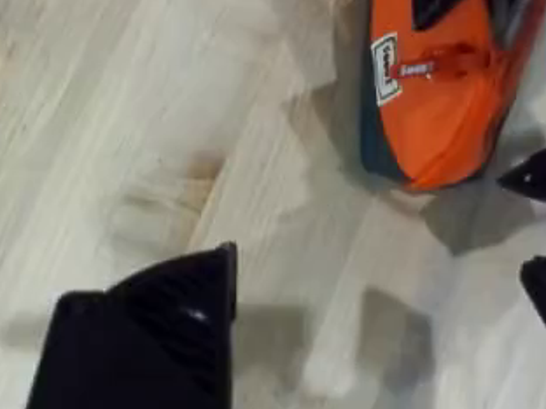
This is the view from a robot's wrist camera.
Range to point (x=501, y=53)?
32.4 cm.
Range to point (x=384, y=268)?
38.9 cm.
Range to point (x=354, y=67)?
41.6 cm.
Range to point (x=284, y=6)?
41.8 cm.
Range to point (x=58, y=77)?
38.6 cm.
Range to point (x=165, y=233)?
37.4 cm.
